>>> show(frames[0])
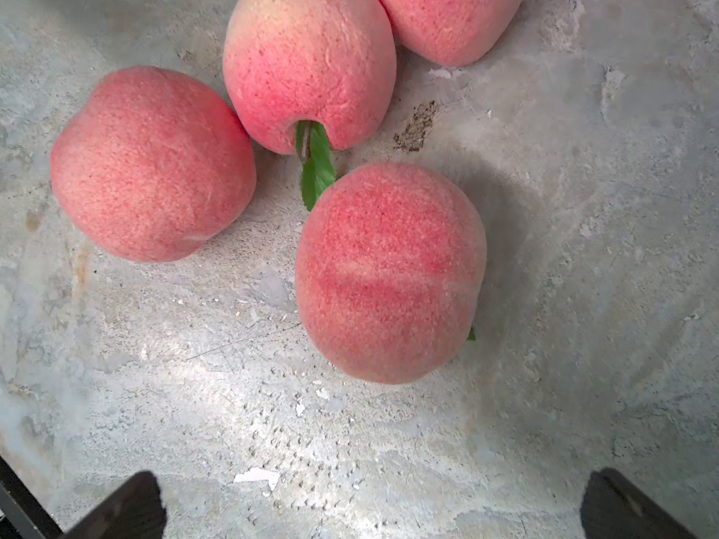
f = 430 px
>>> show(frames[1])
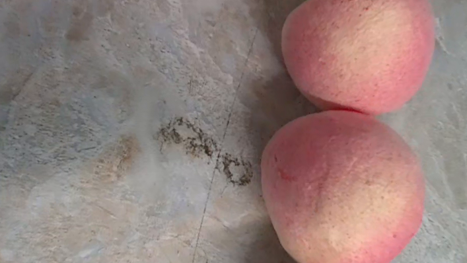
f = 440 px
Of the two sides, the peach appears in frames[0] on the left.
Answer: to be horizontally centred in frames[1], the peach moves left.
